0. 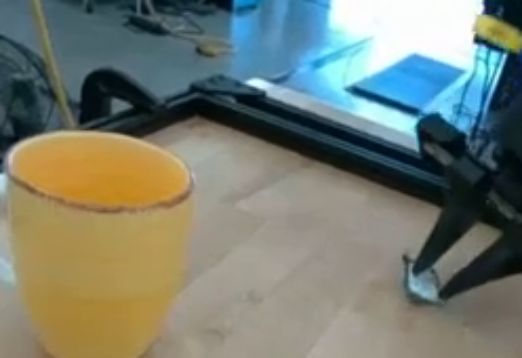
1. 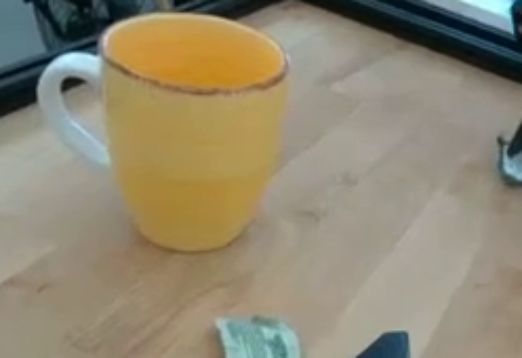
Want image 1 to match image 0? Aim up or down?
up

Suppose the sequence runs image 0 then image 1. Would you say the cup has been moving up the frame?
yes

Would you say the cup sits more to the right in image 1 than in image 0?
yes

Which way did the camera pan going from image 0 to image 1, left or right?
left

